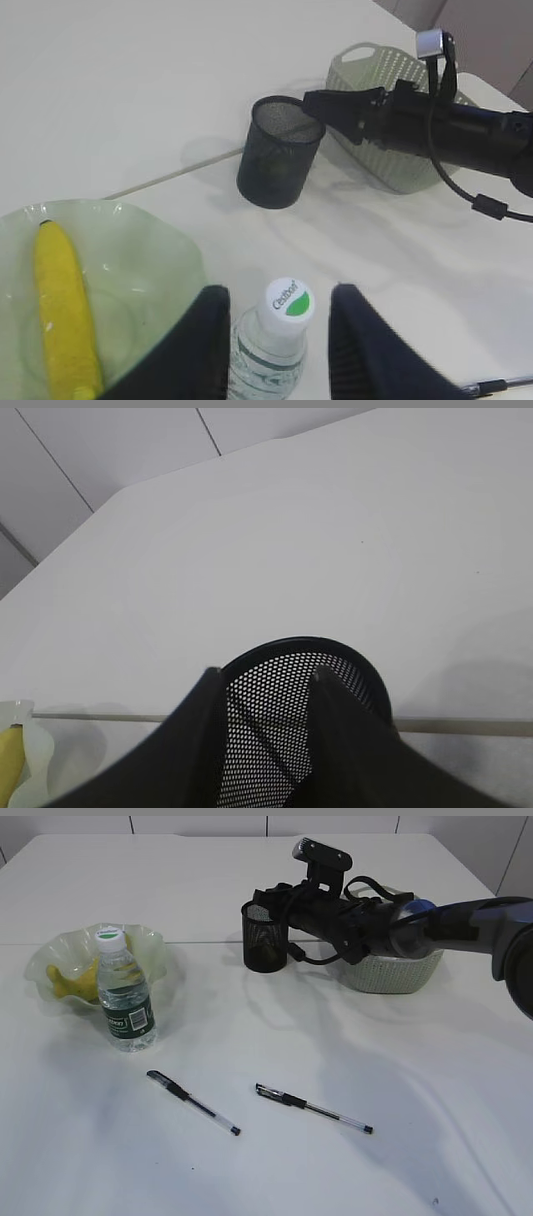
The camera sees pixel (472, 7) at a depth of 196.6 cm.
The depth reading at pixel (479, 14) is 195.3 cm.
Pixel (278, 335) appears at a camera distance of 29.4 cm.
